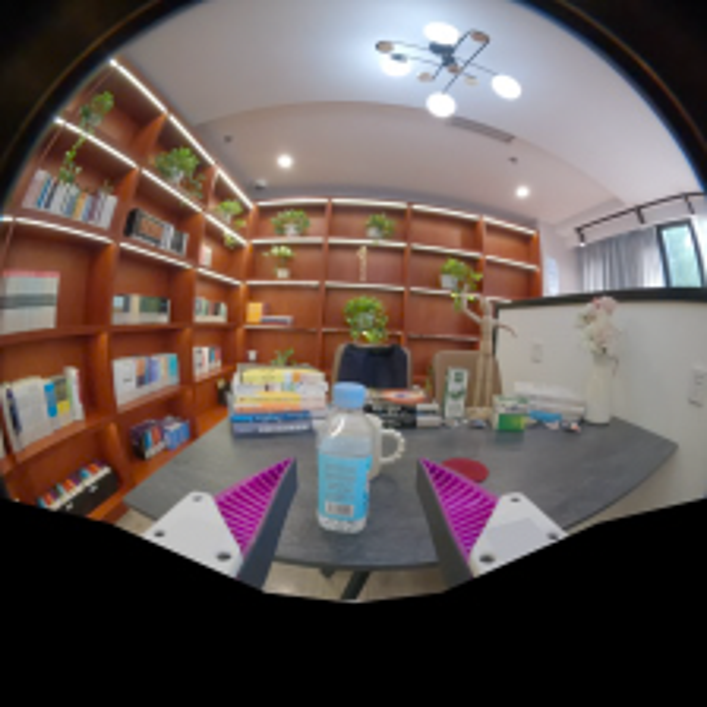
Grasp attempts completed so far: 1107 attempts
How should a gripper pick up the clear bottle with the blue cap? Grip its sides gently, keeping it upright.
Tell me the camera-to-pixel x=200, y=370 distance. approx. 206 centimetres
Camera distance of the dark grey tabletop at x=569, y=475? approx. 33 centimetres
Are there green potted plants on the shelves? Yes, there are several.
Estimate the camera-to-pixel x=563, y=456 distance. approx. 41 centimetres
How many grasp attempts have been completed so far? So far, 1107 grasp attempts have been completed.
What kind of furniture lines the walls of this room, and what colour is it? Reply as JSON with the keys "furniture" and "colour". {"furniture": "bookshelves", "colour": "reddish brown"}
